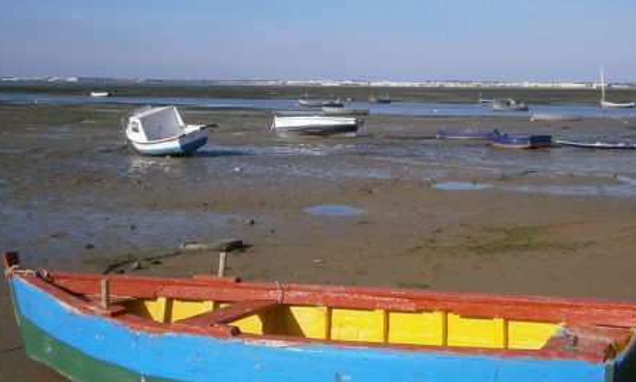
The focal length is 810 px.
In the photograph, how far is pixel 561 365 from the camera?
4.64 meters

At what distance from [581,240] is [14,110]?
4832 centimetres

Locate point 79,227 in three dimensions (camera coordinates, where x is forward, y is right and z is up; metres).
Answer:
(13.75, -4.03, -0.61)

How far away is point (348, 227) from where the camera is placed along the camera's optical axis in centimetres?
1381

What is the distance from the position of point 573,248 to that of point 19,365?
311 inches

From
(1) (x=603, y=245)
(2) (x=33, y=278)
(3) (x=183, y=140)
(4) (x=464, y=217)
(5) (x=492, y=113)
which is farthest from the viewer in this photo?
(5) (x=492, y=113)

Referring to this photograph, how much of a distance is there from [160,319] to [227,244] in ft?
15.4

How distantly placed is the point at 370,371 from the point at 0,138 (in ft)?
96.4

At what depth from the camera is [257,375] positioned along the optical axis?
5407mm

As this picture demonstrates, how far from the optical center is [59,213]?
1510 centimetres

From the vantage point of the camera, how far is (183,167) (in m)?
23.0

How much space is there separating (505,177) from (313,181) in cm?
511

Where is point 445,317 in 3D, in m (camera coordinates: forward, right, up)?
(6.42, 1.01, -1.00)

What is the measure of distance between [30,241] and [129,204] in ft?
12.3

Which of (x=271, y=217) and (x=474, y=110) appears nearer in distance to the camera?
(x=271, y=217)

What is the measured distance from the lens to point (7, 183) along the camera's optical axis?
18.9m

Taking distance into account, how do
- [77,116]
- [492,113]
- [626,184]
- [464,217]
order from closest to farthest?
[464,217], [626,184], [77,116], [492,113]

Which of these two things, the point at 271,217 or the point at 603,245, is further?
the point at 271,217

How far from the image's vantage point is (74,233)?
1327 centimetres

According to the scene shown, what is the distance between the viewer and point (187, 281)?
23.2ft

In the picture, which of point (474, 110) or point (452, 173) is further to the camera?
point (474, 110)

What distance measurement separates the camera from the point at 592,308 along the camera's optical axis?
19.7 feet

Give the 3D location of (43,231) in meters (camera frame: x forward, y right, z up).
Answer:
(13.36, -4.50, -0.66)
